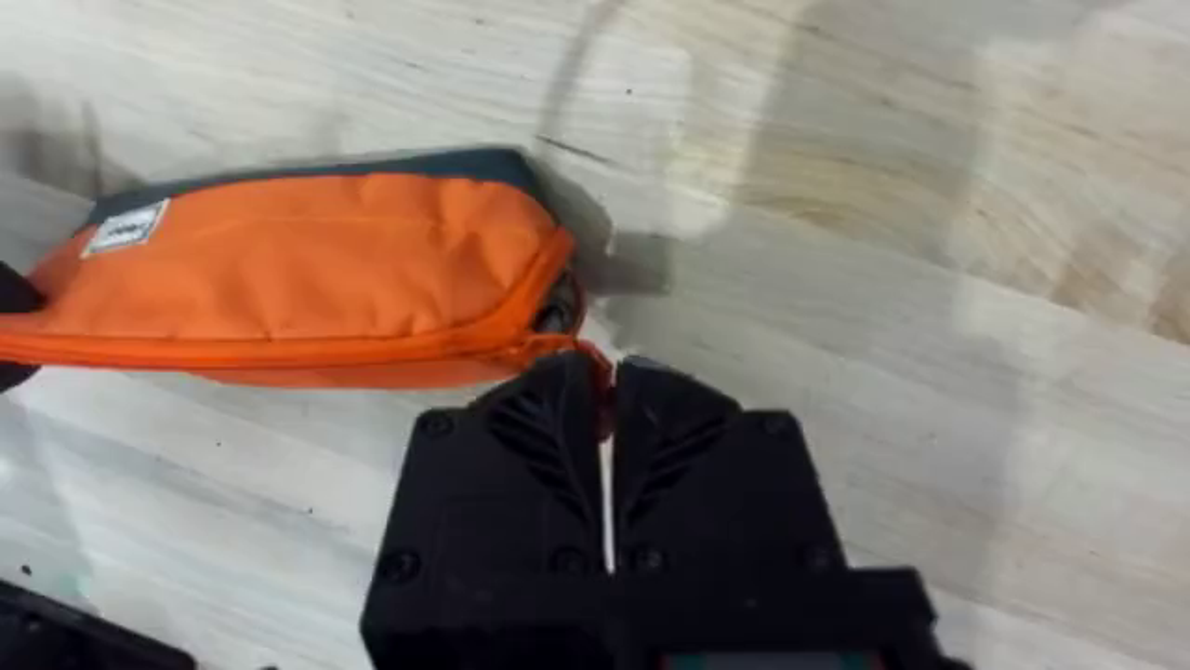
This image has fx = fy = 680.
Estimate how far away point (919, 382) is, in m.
0.268
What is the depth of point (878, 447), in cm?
28.2
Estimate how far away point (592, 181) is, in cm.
26.3
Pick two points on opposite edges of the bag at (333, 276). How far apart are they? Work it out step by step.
Real size: about 20.3 cm
Edge pixels: (48, 299), (604, 256)
Size in pixels = sqrt((604 - 48)^2 + (299 - 256)^2) = 558 px
